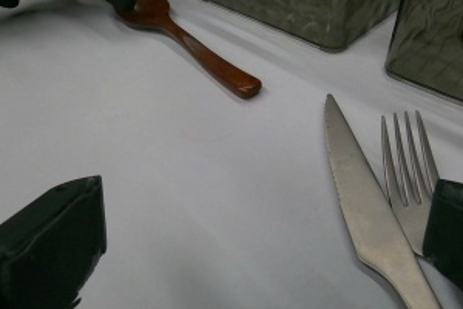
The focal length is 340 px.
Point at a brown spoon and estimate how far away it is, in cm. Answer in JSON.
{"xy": [147, 17], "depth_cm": 26.3}
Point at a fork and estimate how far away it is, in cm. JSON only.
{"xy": [411, 192], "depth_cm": 14.8}
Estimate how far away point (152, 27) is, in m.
0.27
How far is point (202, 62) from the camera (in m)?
0.22
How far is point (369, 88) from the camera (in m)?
0.19
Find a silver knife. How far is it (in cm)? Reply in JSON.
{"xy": [383, 249], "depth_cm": 13.1}
